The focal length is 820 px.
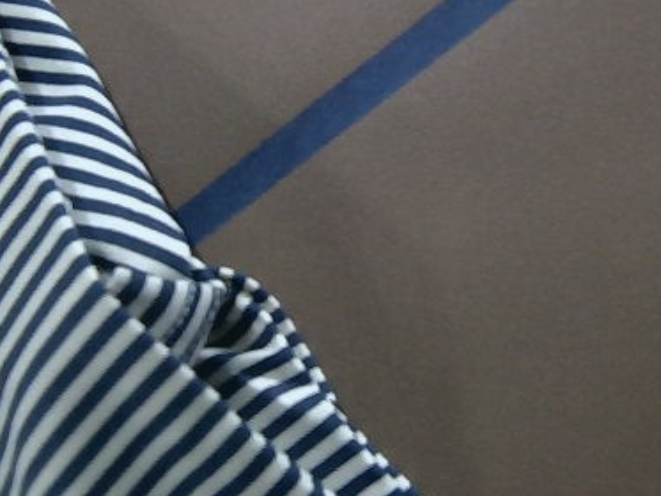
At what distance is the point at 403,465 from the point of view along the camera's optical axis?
6.85 inches

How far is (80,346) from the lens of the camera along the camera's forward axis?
0.526ft

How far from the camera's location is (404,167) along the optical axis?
0.180 meters

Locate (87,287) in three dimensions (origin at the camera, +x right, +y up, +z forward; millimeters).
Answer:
(-47, -8, 161)

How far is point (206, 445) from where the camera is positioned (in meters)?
0.158

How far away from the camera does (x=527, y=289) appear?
6.72 inches

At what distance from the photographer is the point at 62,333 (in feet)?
0.530

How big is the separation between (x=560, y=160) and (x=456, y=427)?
0.197ft

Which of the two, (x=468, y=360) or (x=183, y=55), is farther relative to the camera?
(x=183, y=55)

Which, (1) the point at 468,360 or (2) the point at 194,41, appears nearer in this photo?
(1) the point at 468,360

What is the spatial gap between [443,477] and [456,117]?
76 mm

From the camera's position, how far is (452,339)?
17.4 centimetres

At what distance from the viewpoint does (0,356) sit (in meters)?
0.169

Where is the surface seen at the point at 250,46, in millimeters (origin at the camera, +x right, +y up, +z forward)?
(-19, 48, 192)

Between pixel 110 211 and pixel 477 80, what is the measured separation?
84 mm

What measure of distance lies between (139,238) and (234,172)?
0.030 metres

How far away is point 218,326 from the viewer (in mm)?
175

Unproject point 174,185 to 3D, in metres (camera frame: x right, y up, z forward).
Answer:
(-0.037, 0.015, 0.194)

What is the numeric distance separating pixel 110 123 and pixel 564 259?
0.339ft

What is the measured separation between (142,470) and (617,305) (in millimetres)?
99

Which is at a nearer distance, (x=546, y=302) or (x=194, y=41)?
(x=546, y=302)
